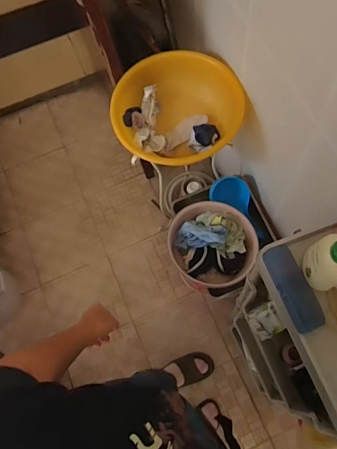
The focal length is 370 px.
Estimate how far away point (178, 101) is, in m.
0.97
